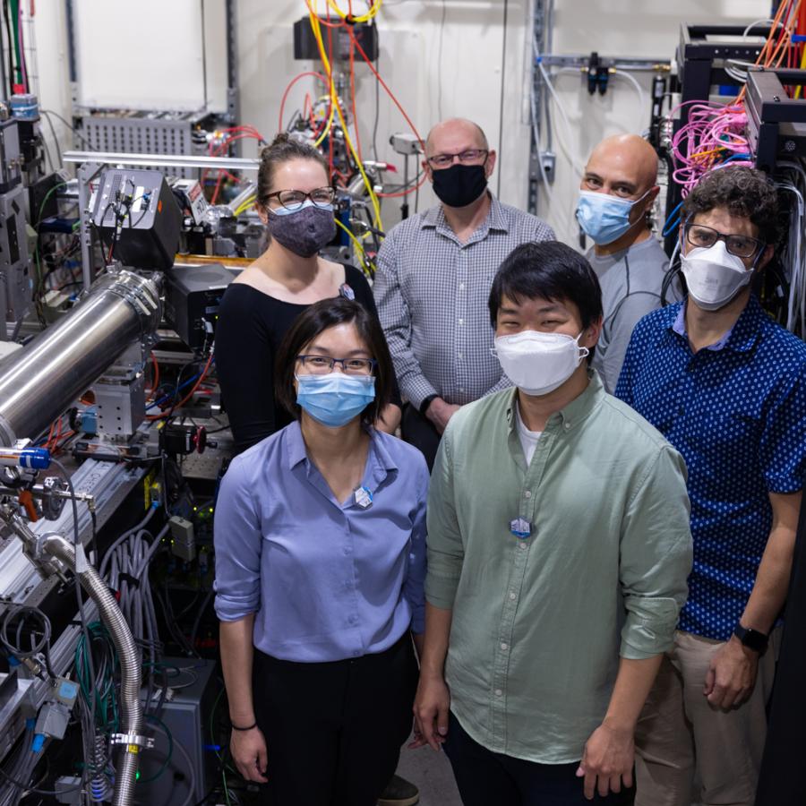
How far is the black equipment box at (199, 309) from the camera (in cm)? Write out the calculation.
Endpoints: (199, 265), (199, 354)
True size ≈ 21.1 cm
Size in pixels = 354 − 265 = 89 px
Focal length ≈ 1100 px
Depth = focal length × true size / size in pixels = 1100 × 21.1 / 89 = 260.8 cm
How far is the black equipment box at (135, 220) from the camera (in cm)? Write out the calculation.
Endpoints: (135, 169), (135, 269)
True size ≈ 23.0 cm
Size in pixels = 269 − 169 = 100 px
Depth = focal length × true size / size in pixels = 1100 × 23.0 / 100 = 253.0 cm
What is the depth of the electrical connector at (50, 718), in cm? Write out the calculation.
Endpoints: (58, 702), (46, 738)
True size ≈ 6.7 cm
Size in pixels = √((58 − 46)² + (738 − 702)²) = 38 px
Depth = focal length × true size / size in pixels = 1100 × 6.7 / 38 = 193.9 cm
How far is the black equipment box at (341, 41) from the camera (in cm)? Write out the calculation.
Endpoints: (293, 38), (378, 40)
True size ≈ 39.0 cm
Size in pixels = √((378 − 293)² + (40 − 38)²) = 85 px
Depth = focal length × true size / size in pixels = 1100 × 39.0 / 85 = 504.7 cm
